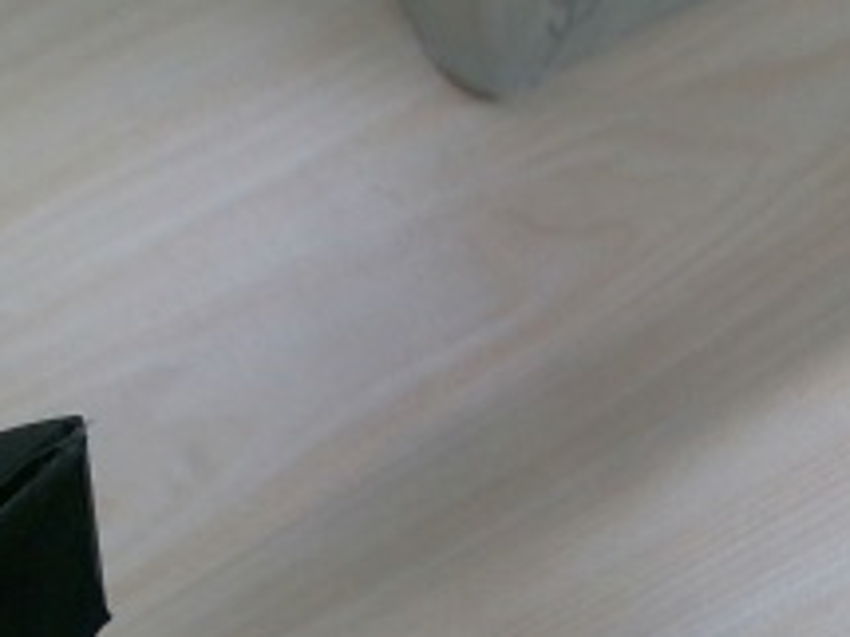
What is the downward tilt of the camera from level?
76°
